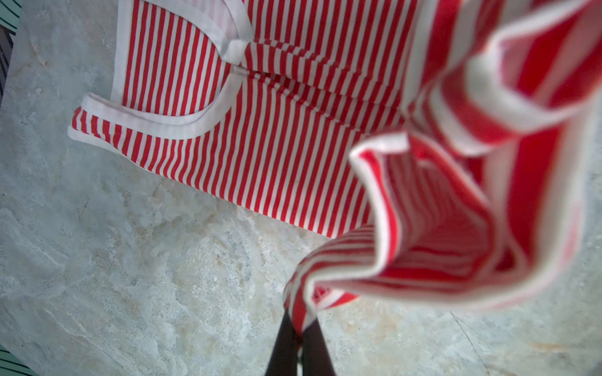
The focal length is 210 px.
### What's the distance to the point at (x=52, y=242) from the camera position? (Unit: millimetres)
It's 271 millimetres away.

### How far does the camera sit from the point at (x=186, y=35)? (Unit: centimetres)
Roughly 19.8 centimetres from the viewpoint.

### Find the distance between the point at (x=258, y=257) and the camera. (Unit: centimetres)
Roughly 22.6 centimetres.

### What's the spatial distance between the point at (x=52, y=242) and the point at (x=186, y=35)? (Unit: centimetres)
It comes to 29.8 centimetres.

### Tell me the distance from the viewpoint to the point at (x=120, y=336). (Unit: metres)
Maybe 0.280 metres.

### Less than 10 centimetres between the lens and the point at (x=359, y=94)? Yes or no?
No

